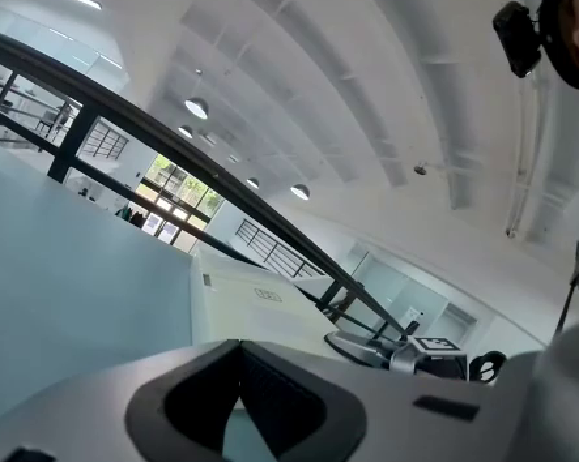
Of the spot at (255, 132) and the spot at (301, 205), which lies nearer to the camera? The spot at (255, 132).
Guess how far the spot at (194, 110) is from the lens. 3.06 m.
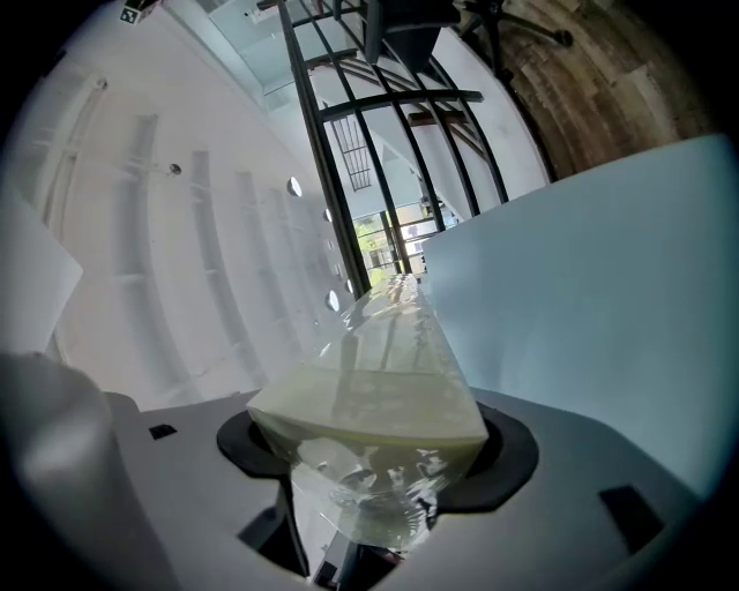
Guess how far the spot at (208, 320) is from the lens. 2.13 m.
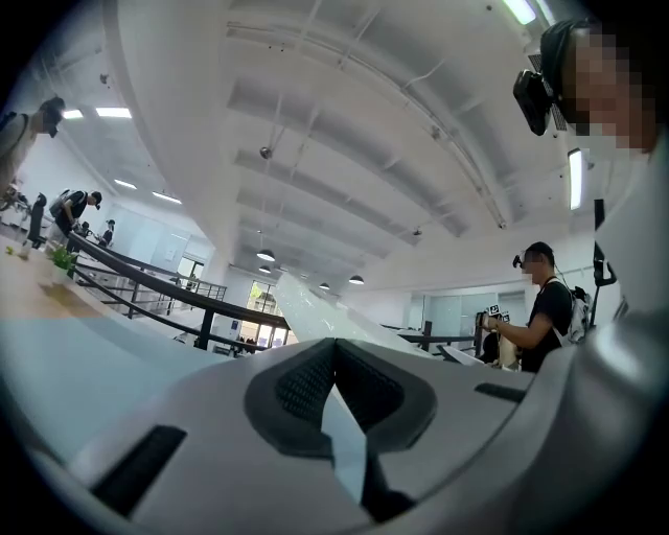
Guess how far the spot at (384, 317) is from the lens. 5.20 m.
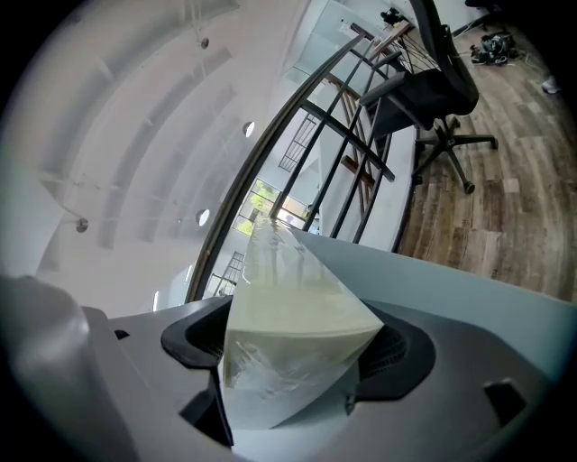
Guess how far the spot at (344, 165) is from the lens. 2.32 m.
